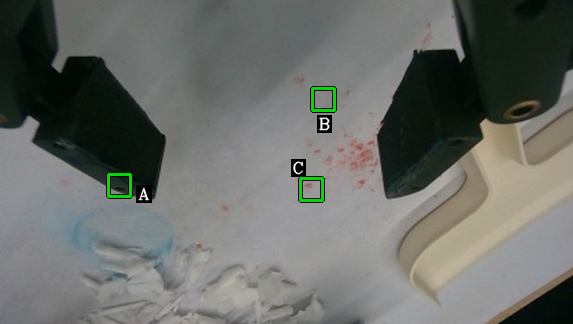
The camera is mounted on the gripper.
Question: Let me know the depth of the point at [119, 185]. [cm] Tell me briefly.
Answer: Somewhere near 9 cm.

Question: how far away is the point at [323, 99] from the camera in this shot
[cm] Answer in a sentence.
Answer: I'd say 13 cm.

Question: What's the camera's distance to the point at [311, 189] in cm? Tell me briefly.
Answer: Maybe 16 cm.

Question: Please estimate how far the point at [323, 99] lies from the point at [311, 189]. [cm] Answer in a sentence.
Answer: I get 5 cm.

